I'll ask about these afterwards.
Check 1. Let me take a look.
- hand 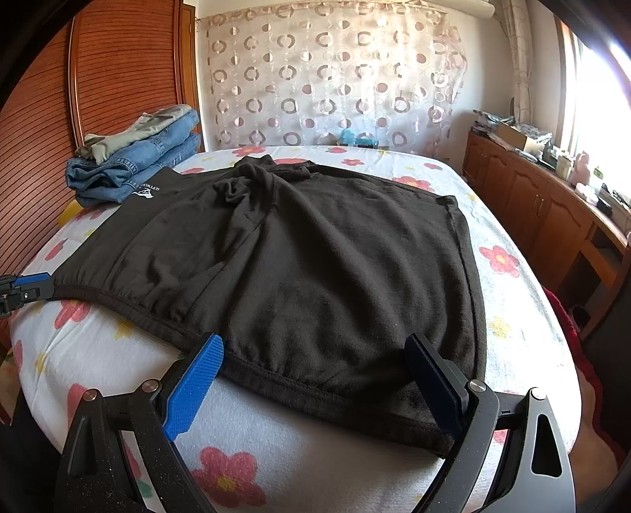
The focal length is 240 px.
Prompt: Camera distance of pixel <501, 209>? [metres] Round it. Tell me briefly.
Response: Somewhere near 1.29 m.

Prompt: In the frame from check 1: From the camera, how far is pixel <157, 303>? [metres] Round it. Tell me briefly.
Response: Close to 0.11 m.

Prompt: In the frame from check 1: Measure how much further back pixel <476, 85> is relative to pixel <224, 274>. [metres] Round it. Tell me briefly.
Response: About 1.20 m further away.

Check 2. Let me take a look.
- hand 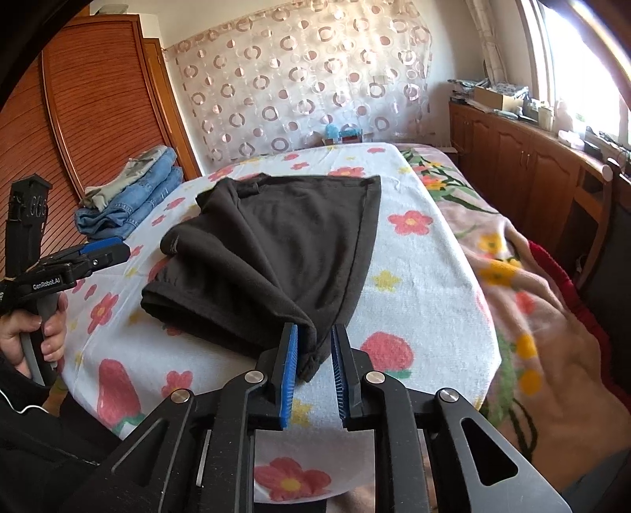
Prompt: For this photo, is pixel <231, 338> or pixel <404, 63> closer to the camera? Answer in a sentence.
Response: Pixel <231, 338> is closer to the camera.

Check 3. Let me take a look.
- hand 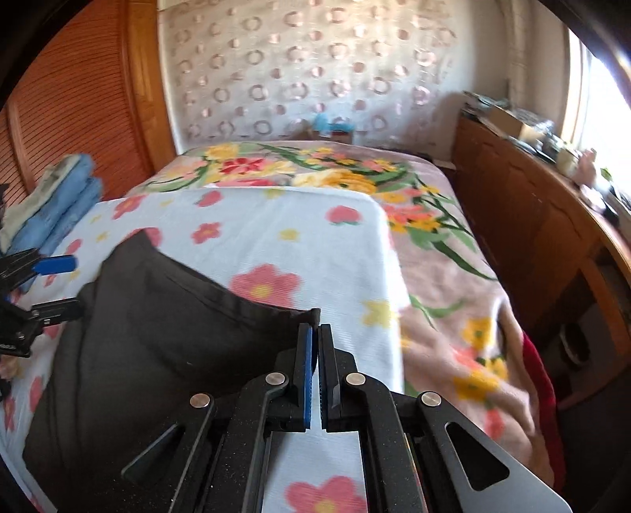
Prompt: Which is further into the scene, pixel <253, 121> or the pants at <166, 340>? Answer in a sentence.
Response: Pixel <253, 121> sits farther back.

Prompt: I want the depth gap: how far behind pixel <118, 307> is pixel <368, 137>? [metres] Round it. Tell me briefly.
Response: Just about 1.57 m.

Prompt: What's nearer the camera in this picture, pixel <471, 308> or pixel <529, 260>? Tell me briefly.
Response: Closer: pixel <471, 308>

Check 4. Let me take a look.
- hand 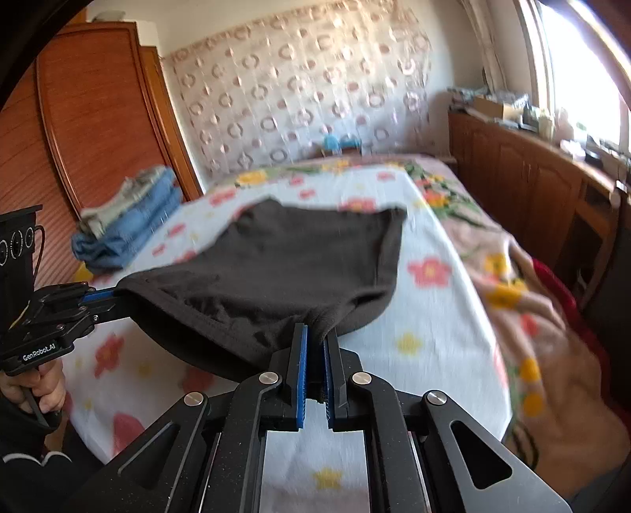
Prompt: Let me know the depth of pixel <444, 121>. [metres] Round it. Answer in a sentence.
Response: The depth is 1.65 m.

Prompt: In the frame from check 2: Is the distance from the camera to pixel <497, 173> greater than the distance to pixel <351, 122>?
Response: nope

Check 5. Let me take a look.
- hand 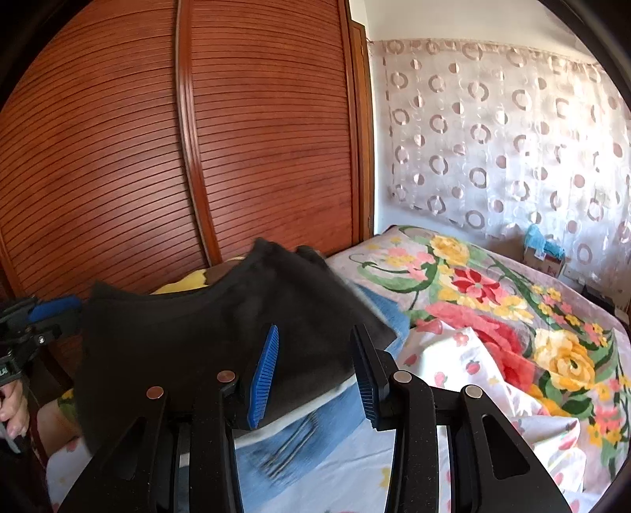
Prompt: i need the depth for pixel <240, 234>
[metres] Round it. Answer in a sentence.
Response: I'd estimate 0.88 m.

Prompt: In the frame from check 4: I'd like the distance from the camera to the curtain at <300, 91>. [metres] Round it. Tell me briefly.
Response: Depth: 1.64 m.

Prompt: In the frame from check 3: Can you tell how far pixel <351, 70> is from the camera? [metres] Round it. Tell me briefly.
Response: 1.36 m from the camera.

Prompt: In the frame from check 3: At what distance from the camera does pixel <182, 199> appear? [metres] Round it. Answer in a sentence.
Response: Its depth is about 0.27 m.

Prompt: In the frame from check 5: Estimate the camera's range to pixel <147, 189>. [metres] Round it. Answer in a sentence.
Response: I'd say 0.60 m.

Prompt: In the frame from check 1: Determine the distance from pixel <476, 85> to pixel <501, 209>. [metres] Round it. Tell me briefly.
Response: About 1.15 m, straight-line.

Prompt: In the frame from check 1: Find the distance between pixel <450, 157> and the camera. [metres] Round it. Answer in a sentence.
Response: It's 1.83 m away.

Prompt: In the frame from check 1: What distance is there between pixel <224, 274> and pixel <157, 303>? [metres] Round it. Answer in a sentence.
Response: It comes to 0.04 m.

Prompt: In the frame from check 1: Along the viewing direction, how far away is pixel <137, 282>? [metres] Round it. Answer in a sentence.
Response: The camera is 0.13 m from pixel <137, 282>.

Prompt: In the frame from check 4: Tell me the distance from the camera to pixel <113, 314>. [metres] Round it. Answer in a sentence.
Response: I'd estimate 0.13 m.

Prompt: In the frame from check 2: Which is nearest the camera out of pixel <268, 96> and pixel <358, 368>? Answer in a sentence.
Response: Pixel <358, 368> sits closer.

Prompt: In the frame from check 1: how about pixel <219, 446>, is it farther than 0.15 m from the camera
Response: nope

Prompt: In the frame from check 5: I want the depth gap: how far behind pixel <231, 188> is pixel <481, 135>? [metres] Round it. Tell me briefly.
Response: Around 0.15 m deeper.

